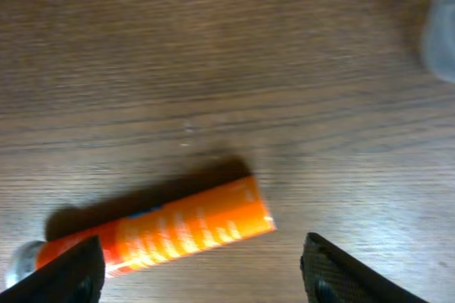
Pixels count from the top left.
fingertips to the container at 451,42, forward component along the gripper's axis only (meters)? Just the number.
0.056
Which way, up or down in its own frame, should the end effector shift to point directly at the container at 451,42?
up
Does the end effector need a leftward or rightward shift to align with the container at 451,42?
right
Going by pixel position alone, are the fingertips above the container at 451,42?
no
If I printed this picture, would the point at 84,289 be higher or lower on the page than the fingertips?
lower
